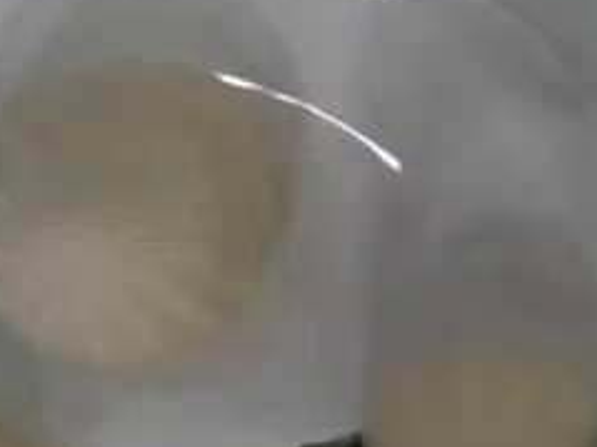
What's the camera's distance to the spot at [193, 310]? (Unit: centimeters) Reply in plain English.
Answer: Somewhere near 24.4 centimetres.
From where this photo was taken, how far away is the spot at [370, 338]? (Unit: centimeters) Reply in plain English.
Answer: Roughly 24.7 centimetres.
Can you measure the spot at [538, 225] to the spot at [193, 310]? (Unit: centimeters) Reply in plain English.
Answer: ~10.3 centimetres
